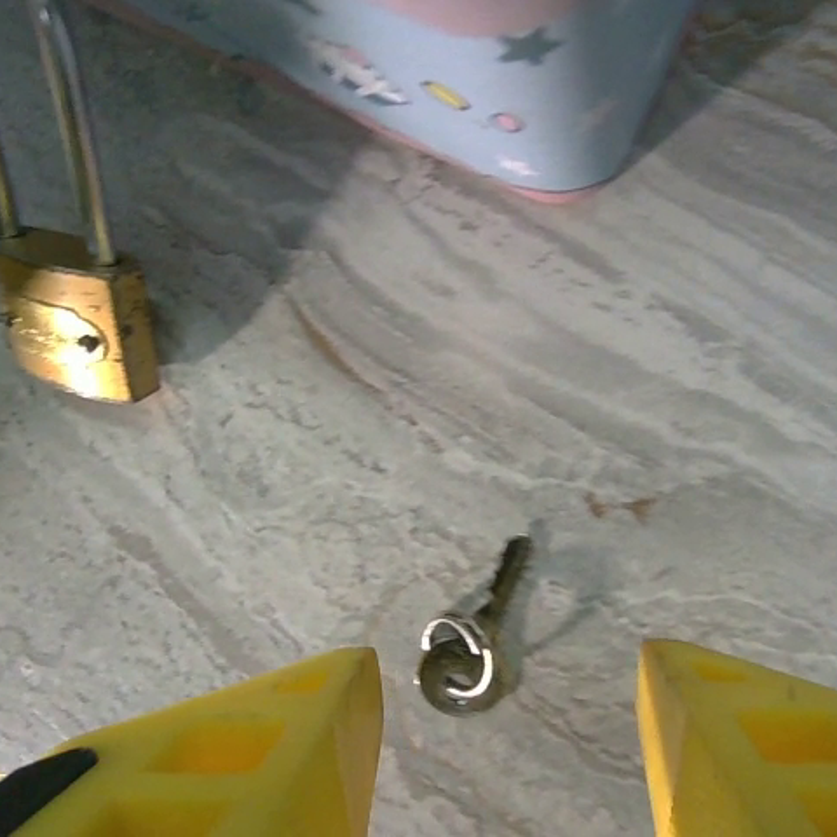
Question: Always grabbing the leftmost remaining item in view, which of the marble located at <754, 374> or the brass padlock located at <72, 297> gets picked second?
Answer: The marble

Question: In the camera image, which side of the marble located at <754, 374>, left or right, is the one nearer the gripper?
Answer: Left

